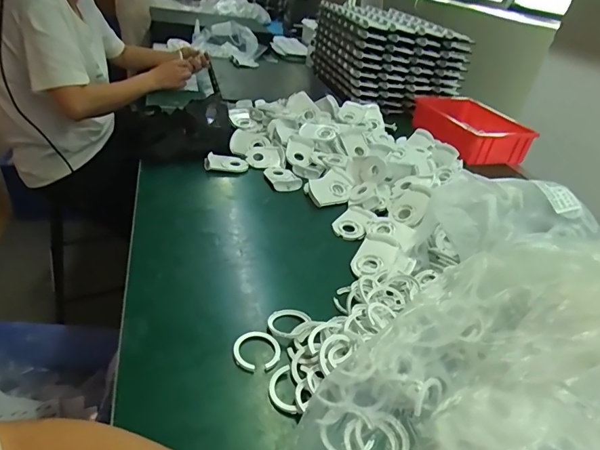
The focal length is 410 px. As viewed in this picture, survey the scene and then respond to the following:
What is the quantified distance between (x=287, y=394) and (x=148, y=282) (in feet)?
0.74

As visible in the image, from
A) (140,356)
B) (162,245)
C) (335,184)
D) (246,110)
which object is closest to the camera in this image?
(140,356)

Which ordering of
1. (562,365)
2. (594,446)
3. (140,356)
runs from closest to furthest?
(594,446) → (562,365) → (140,356)

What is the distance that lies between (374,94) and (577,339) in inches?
40.94

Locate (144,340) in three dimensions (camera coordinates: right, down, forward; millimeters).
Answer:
(-170, 126, 448)

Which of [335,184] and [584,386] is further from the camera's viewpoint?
[335,184]

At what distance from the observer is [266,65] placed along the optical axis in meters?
1.62

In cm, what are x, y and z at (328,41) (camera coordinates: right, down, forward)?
(10.0, -64.6, 144.3)

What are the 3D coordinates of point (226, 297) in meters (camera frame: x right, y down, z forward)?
(-0.094, 0.093, 0.524)

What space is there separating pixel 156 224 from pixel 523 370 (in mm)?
503

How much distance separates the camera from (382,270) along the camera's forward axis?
0.59 meters

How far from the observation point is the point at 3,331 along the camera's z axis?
3.647 ft

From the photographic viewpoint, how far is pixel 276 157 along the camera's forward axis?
0.87 meters

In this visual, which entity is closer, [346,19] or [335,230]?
[335,230]

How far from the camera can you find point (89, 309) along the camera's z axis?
1.45m

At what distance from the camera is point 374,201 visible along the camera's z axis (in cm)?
73.4

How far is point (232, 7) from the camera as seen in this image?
7.413 feet

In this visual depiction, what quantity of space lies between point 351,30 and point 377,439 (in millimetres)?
1193

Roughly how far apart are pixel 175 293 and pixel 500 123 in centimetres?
119.0

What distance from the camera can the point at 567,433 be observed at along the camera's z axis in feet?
1.10

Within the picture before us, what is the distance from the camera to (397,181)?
0.80 m

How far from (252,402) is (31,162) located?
1.04 metres

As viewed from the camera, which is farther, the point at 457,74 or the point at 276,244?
the point at 457,74
